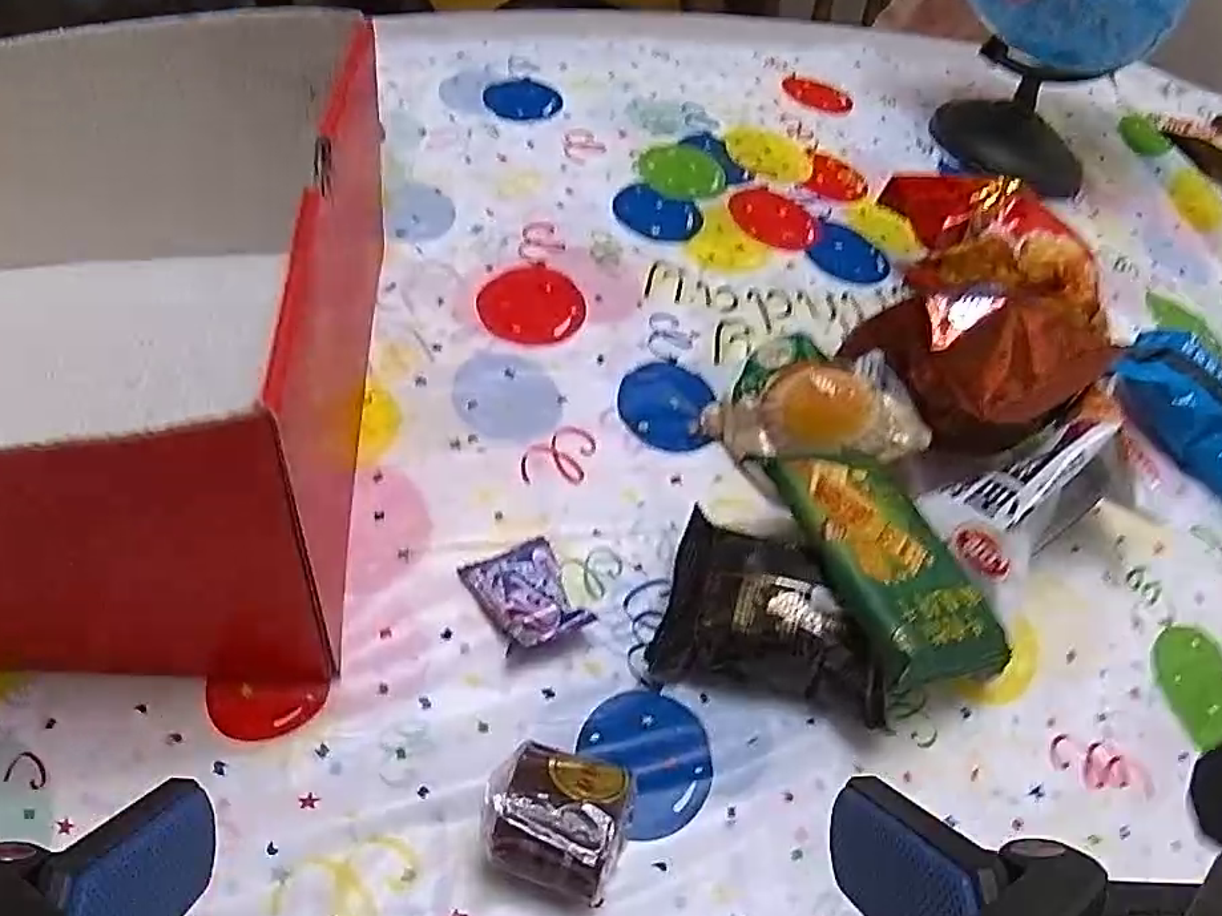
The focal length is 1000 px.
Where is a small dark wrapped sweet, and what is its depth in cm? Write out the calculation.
Position in the image: (557, 822)
Edge pixels: (490, 795), (623, 846)
Size in pixels = sqrt((623 - 490)^2 + (846 - 795)^2) = 142 px
Physical size ≈ 3.4 cm
Depth = focal length * physical size / size in pixels = 1000 * 3.4 / 142 = 23.9 cm
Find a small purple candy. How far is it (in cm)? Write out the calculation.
Position in the image: (529, 590)
Edge pixels: (486, 619), (562, 574)
Size in pixels = sqrt((562 - 486)^2 + (619 - 574)^2) = 88 px
Physical size ≈ 2.7 cm
Depth = focal length * physical size / size in pixels = 1000 * 2.7 / 88 = 30.7 cm
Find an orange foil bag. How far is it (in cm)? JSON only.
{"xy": [1001, 354], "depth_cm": 29.9}
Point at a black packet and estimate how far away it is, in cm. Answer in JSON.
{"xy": [747, 609], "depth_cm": 27.3}
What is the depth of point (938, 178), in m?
0.379
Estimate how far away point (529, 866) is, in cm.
23.2
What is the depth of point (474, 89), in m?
0.496
